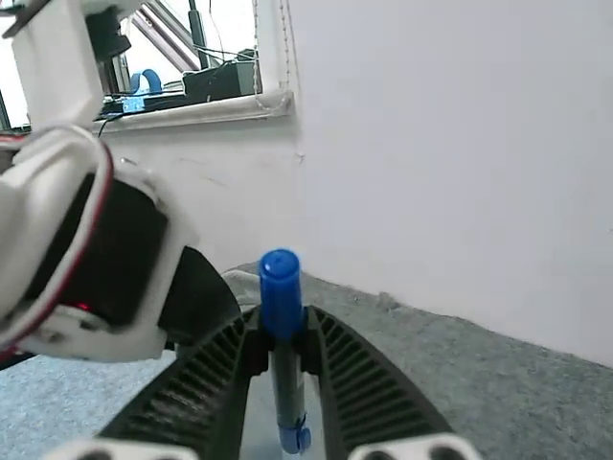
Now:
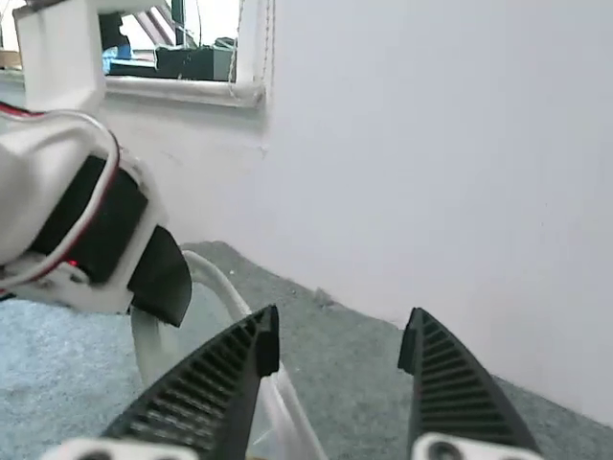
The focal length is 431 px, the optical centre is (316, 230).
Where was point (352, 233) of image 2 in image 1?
[407, 226]
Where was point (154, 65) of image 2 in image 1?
[183, 92]
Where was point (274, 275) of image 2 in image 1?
[332, 282]
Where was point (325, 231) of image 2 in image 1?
[377, 229]
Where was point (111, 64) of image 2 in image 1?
[144, 100]
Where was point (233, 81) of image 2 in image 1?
[259, 92]
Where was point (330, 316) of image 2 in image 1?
[398, 319]
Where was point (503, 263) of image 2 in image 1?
[587, 233]
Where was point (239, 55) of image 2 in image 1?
[262, 63]
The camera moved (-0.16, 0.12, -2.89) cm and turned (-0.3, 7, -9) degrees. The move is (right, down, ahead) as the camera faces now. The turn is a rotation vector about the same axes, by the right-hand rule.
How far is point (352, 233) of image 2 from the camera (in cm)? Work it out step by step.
Match in image 1: (407, 226)
Lens distortion: small
Corrected for the turn = (407, 226) rotated by (0.3, -7, 9) degrees = (353, 234)
Disparity in x = 353 − 352 = 1 px, too small to triangulate
Estimated depth ≈ 54.3 cm
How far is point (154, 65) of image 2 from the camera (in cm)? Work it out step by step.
Match in image 1: (183, 92)
Lens distortion: small
Corrected for the turn = (183, 92) rotated by (0.3, -7, 9) degrees = (148, 59)
Disparity in x = 148 − 154 = -6 px, too small to triangulate
Estimated depth ≈ 76.7 cm
